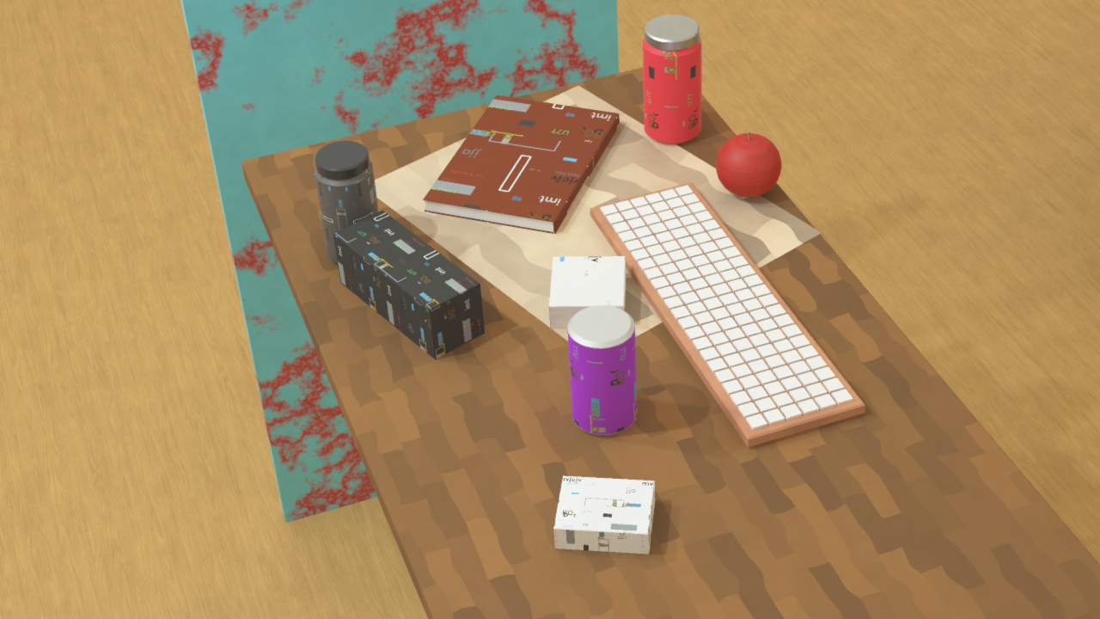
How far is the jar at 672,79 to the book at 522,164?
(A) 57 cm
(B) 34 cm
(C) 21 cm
(C)
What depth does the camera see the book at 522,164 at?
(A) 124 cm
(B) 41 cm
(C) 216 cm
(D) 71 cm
(C)
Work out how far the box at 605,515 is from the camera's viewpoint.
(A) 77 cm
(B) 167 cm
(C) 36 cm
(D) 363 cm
(B)
